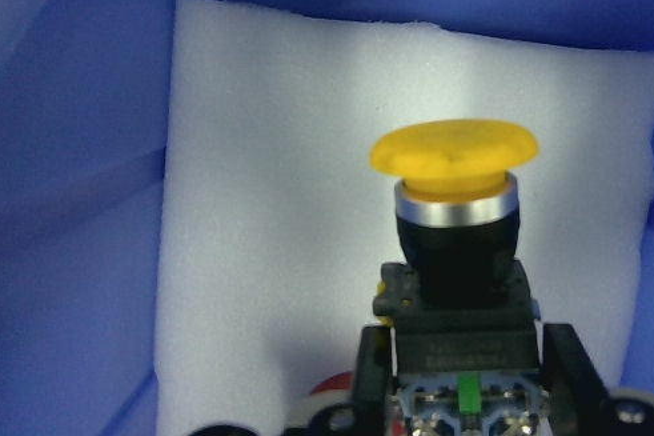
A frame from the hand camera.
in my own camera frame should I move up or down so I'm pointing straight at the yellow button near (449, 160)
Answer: Up, in the image.
